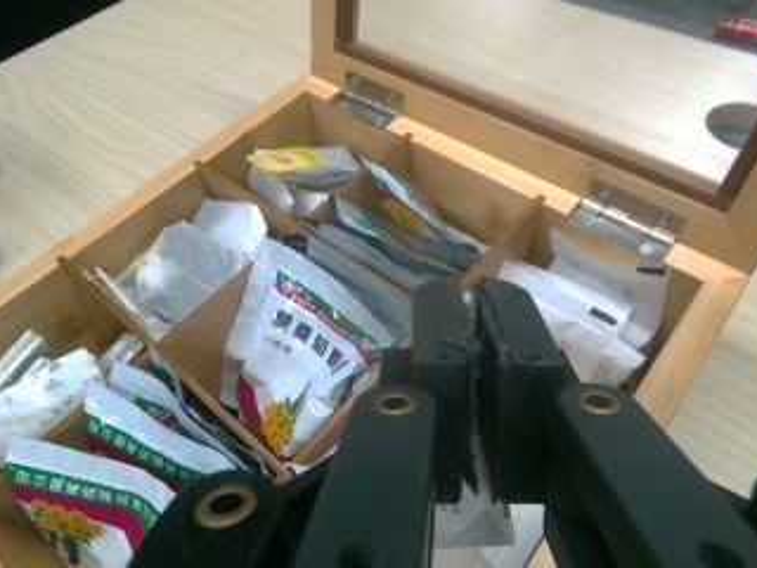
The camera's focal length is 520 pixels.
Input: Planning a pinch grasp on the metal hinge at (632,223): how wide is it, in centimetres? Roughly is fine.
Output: 2 cm
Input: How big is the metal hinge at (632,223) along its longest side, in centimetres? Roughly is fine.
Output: 4 cm
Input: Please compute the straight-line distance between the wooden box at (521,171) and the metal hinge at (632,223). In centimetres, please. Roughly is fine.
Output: 5 cm
